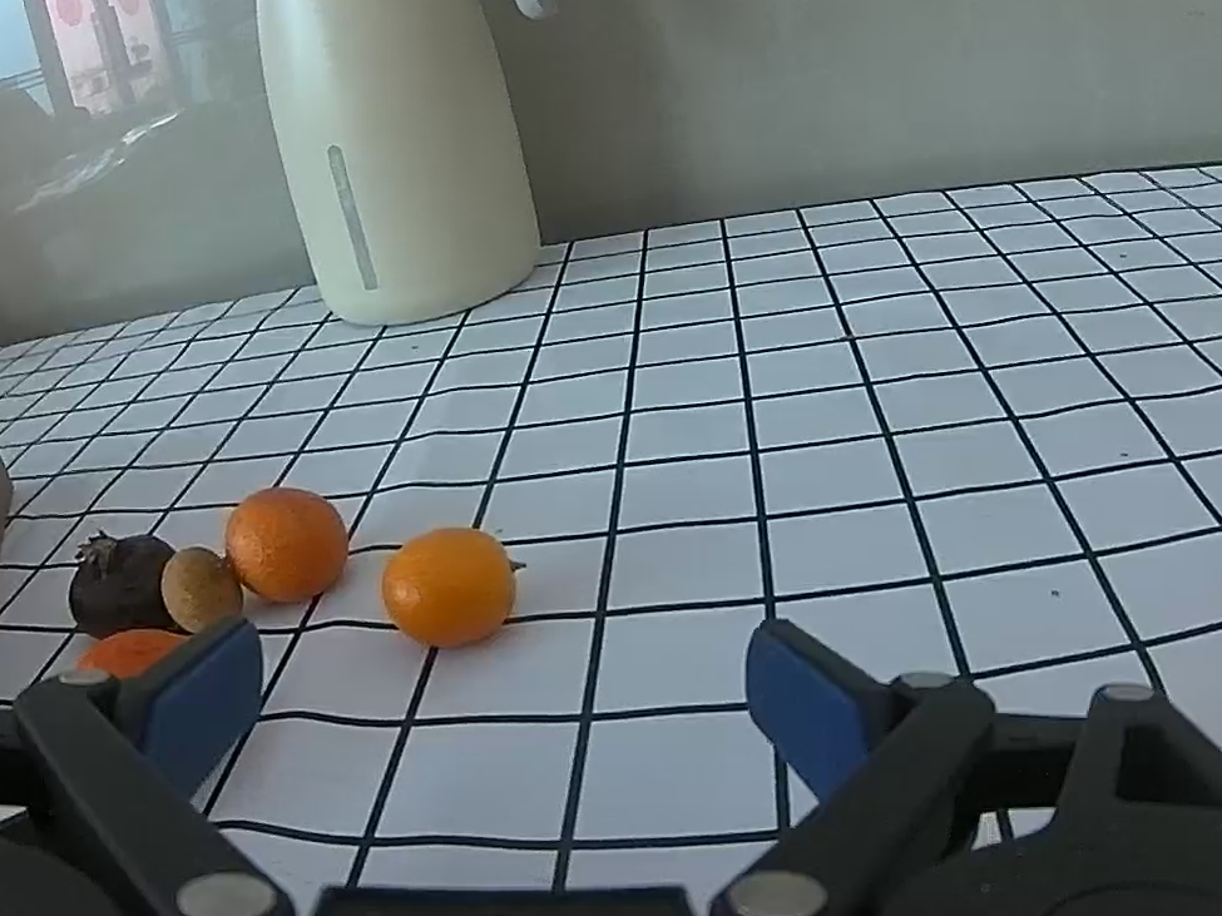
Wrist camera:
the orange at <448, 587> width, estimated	36 mm.
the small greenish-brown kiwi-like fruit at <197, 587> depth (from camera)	276 mm.
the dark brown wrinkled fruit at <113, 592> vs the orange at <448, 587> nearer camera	The orange.
